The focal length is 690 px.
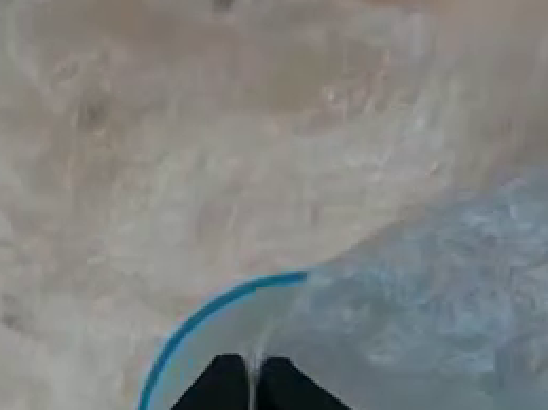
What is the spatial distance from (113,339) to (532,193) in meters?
0.174

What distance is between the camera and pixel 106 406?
27.8 centimetres

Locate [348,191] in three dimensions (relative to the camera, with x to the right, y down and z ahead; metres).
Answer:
(0.028, -0.005, 0.277)

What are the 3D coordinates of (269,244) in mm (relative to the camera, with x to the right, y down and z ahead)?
(-3, 16, 279)

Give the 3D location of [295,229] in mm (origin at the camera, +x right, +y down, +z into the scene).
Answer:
(7, 10, 278)

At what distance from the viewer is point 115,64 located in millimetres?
305

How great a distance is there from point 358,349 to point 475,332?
0.140ft

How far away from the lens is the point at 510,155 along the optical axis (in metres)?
0.270

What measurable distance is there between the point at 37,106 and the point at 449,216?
0.185 metres

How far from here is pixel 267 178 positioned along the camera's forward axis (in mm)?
284

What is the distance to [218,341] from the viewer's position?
27.6cm

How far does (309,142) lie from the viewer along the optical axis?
11.15 inches

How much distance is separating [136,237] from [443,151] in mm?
128

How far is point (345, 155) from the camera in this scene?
28.0 centimetres

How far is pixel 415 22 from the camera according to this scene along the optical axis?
0.934 feet

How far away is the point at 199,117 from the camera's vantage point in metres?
0.293

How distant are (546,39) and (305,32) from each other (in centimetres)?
9.1

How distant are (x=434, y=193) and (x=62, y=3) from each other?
7.34 inches
